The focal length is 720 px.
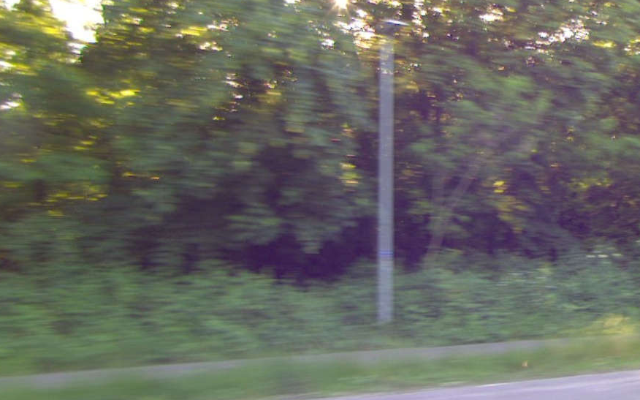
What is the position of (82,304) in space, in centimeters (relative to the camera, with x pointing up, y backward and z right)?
(-159, -1227, -362)

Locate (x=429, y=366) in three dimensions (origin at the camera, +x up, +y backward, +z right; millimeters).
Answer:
(-1959, -8681, 1332)

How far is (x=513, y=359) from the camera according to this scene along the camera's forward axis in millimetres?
9032

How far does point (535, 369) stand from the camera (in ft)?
28.3

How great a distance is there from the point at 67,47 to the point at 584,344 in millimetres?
11437

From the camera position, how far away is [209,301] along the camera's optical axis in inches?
489

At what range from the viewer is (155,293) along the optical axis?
1213cm

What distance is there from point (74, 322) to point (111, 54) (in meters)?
5.50

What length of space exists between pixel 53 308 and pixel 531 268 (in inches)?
372

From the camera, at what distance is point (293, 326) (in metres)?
11.9

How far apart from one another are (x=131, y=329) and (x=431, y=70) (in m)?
7.08

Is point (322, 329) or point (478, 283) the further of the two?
point (478, 283)

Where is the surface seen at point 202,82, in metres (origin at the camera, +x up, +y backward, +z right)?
(1.73, -11.82, -1.73)

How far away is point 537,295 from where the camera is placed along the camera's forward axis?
1406cm

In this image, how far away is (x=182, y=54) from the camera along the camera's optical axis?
14.7 metres

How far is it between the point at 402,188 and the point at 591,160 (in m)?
5.89

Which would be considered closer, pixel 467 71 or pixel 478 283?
pixel 467 71

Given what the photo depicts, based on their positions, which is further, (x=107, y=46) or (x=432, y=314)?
(x=107, y=46)

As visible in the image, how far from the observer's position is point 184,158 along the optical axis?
12.9m

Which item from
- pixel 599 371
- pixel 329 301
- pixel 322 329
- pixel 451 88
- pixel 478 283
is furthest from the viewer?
pixel 451 88

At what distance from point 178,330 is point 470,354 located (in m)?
4.73

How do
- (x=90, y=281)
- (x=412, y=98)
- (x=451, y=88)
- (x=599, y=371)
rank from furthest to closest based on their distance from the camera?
(x=451, y=88)
(x=412, y=98)
(x=90, y=281)
(x=599, y=371)

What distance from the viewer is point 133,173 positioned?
15695mm
